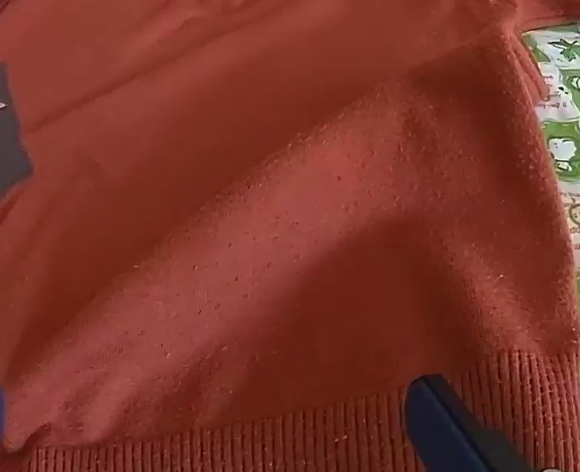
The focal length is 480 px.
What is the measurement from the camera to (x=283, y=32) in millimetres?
294

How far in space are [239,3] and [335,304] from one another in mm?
249

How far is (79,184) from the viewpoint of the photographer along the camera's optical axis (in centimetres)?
23.4

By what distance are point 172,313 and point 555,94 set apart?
0.776 ft

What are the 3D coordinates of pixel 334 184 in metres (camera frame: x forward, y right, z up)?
(0.203, 0.019, 0.022)

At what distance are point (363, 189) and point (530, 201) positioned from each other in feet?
0.237

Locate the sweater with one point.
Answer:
(247, 163)

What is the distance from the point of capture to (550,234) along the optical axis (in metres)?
0.171

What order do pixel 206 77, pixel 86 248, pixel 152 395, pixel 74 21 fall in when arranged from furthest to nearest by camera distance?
1. pixel 74 21
2. pixel 206 77
3. pixel 86 248
4. pixel 152 395

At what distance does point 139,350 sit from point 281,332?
0.057m

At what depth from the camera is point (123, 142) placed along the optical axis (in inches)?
9.80

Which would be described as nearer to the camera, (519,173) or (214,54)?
(519,173)

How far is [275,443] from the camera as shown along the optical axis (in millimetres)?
158

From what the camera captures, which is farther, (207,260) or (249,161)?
(249,161)

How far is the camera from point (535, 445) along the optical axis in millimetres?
129

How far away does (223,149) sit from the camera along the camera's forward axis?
0.238 metres

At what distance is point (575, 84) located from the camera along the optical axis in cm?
24.0

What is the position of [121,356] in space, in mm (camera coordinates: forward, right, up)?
(176, -65, -48)
